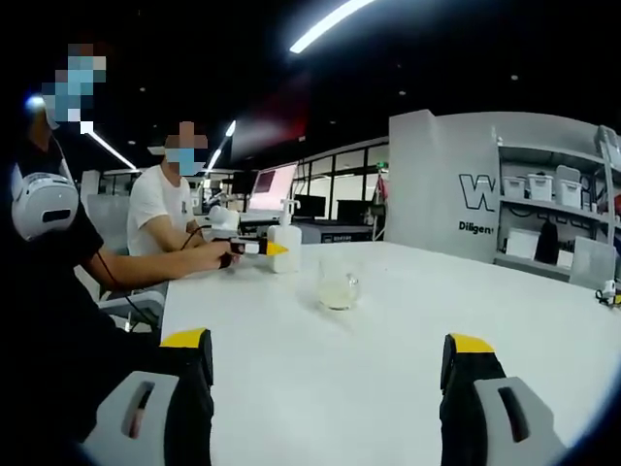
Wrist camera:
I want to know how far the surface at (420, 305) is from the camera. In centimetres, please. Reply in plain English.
The z-distance from the camera to the surface at (420, 305) is 35.4 centimetres.
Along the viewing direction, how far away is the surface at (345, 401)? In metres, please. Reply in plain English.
The range from the camera to the surface at (345, 401) is 0.137 metres.
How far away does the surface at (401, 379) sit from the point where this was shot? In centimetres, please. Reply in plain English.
The z-distance from the camera to the surface at (401, 379) is 16.2 centimetres.
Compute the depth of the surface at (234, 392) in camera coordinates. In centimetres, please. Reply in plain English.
The camera is separated from the surface at (234, 392) by 13.3 centimetres.
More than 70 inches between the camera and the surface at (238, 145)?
No
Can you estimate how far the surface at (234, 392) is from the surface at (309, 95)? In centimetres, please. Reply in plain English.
The straight-line distance between the surface at (309, 95) and the surface at (234, 392) is 84.0 centimetres.
